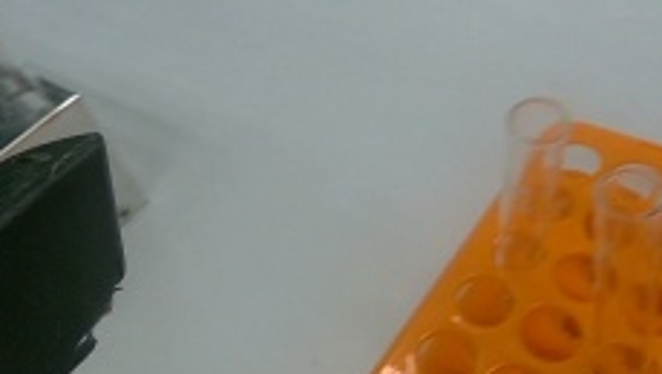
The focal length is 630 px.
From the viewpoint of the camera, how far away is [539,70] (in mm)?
326

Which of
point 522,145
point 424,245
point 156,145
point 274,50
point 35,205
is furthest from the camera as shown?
point 274,50

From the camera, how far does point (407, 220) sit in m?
0.283

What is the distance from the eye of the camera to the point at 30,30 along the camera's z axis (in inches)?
18.71

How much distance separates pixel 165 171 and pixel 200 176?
0.071 feet

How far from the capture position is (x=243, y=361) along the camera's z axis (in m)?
0.257

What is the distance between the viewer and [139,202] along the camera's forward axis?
0.325 meters

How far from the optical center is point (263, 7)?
16.87 inches

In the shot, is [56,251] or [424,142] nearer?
[56,251]

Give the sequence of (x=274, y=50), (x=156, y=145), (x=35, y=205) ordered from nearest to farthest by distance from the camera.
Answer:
(x=35, y=205) < (x=156, y=145) < (x=274, y=50)

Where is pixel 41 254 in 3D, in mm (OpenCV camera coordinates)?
(-32, 8, 74)

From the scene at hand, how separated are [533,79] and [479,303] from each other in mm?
170

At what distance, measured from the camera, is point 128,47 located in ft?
1.416

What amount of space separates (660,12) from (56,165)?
350mm

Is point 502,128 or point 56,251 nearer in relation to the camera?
point 56,251

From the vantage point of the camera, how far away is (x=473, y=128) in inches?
12.23

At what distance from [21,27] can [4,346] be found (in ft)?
1.572

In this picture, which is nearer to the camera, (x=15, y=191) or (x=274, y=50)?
(x=15, y=191)

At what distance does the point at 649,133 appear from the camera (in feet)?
0.925

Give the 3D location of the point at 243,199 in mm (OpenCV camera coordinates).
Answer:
(-43, 6, 315)

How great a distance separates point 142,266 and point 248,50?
16.1 cm

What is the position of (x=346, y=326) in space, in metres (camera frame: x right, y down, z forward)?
(0.007, 0.056, 0.255)

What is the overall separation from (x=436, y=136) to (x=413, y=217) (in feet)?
0.169
